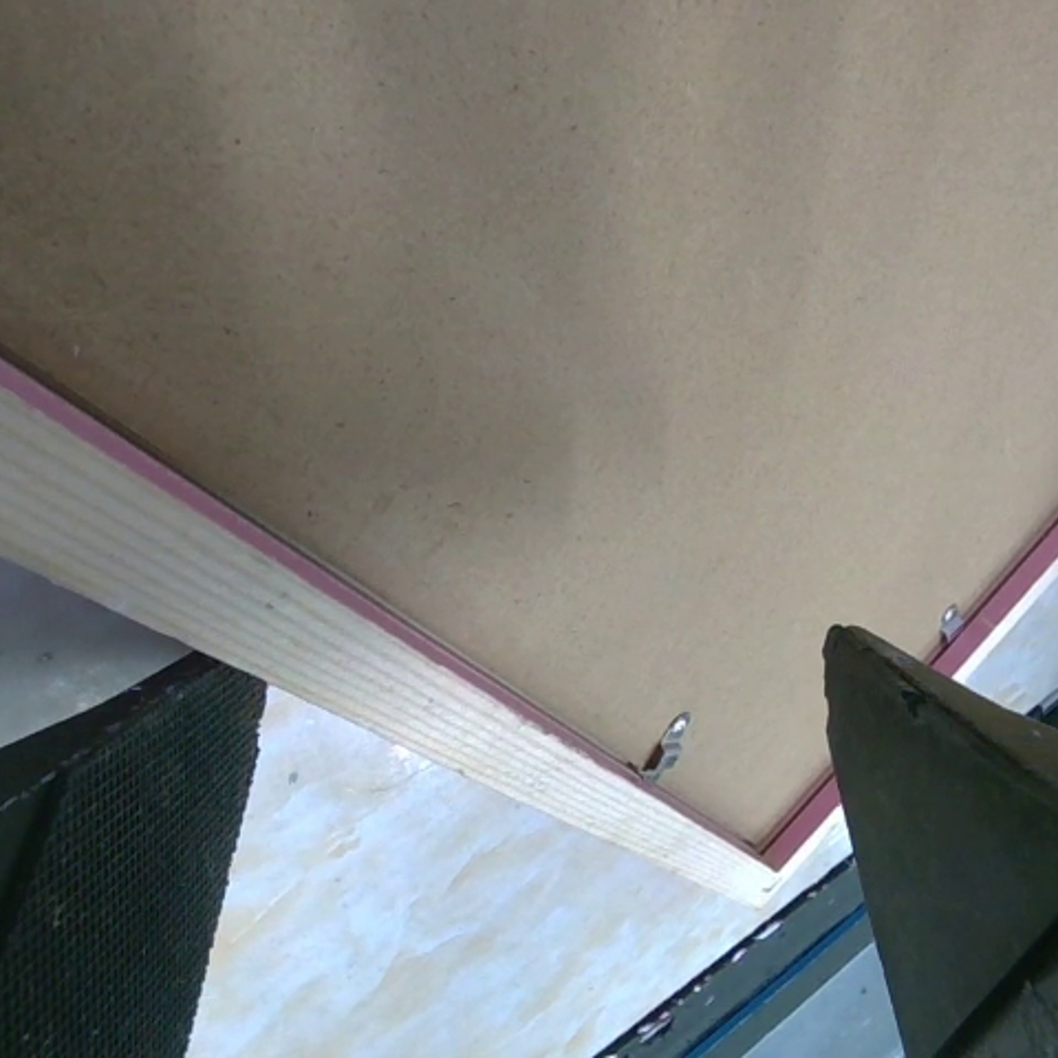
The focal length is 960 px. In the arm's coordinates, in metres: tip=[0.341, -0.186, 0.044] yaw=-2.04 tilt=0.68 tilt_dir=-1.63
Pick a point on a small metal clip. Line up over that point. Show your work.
Small metal clip: at (668, 748)
Going straight down, the gripper lands at: (465, 580)
Offset right in the picture ≈ 0.060 m
Offset up in the picture ≈ -0.084 m
Picture right, in the arm's axes = (cos(yaw), sin(yaw)) = (cos(-2.04), sin(-2.04)) = (-0.452, -0.892)
Picture up, in the arm's axes = (-sin(yaw), cos(yaw)) = (0.892, -0.452)
Move = offset right * picture right + offset up * picture up = 0.060 * (-0.452, -0.892) + (-0.084) * (0.892, -0.452) = (-0.102, -0.016) m
New position = tip + move = (0.341, -0.186) + (-0.102, -0.016) = (0.239, -0.202) m
Distance to move = sqrt((-0.102)^2 + (-0.016)^2) = 0.103 m
Already lined up (within 0.02 m)? 0.103 >= 0.02, so no
